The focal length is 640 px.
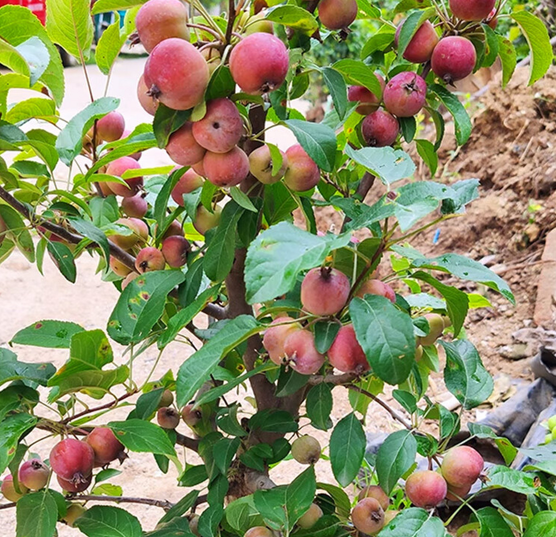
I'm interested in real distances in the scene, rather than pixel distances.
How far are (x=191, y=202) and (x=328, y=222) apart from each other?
6.91ft

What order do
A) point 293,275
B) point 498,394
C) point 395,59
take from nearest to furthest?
1. point 293,275
2. point 395,59
3. point 498,394

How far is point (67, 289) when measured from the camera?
2.43 meters

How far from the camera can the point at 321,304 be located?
0.51 m

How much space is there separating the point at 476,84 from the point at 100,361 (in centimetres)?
306

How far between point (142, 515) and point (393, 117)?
999mm

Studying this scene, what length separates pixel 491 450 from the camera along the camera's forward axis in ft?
4.59

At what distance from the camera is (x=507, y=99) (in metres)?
2.59

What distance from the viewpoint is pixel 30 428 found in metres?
0.62

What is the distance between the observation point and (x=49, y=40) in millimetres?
686

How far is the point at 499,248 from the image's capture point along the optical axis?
231 cm

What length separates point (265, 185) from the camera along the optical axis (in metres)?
0.64

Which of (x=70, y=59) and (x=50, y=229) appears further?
(x=70, y=59)

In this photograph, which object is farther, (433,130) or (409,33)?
(433,130)

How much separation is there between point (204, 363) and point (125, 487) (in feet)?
3.35

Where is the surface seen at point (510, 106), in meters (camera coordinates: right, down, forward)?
(0.93, -0.65, 2.58)

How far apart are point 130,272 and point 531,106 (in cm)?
222

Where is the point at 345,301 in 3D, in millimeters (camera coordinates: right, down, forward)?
(55, 26, 521)

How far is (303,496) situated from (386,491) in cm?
8

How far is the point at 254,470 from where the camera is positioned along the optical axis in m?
0.77

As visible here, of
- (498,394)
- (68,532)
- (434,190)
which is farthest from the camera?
(498,394)

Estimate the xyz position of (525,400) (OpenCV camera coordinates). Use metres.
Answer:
(0.60, 0.32, 1.55)
